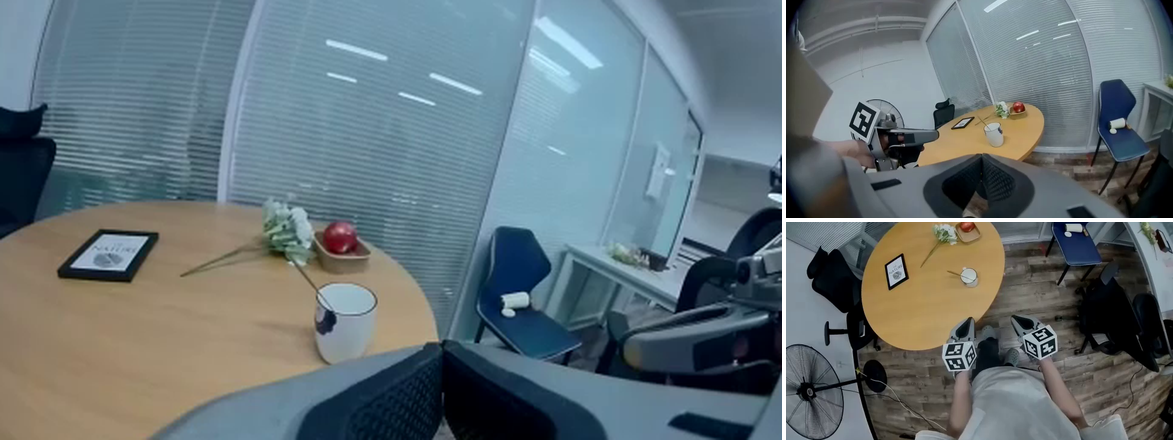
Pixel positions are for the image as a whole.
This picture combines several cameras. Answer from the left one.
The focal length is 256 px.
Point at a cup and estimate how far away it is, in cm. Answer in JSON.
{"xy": [342, 324], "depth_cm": 27.5}
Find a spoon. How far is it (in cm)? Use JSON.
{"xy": [301, 276], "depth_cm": 48.7}
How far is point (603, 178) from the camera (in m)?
1.492
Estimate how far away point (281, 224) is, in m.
0.523
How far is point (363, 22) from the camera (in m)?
0.794
